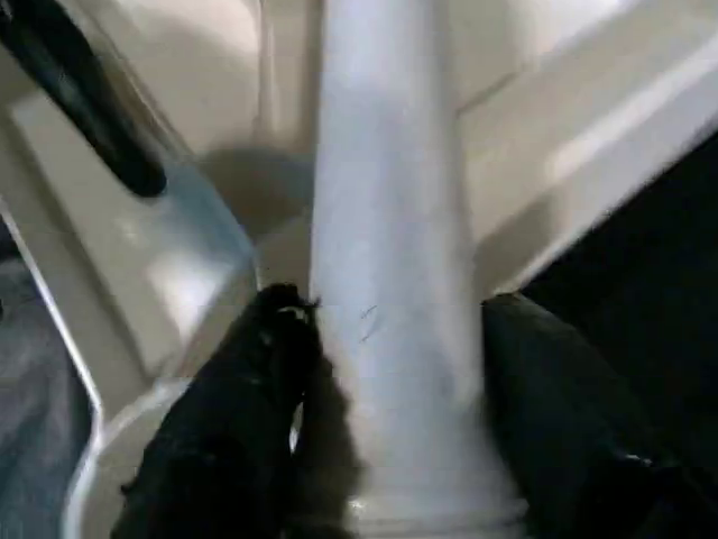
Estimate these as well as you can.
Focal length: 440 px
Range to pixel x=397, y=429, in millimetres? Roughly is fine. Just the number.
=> 87
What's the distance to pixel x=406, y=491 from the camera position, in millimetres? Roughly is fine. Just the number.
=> 84
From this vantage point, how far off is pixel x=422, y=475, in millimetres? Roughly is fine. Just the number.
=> 85
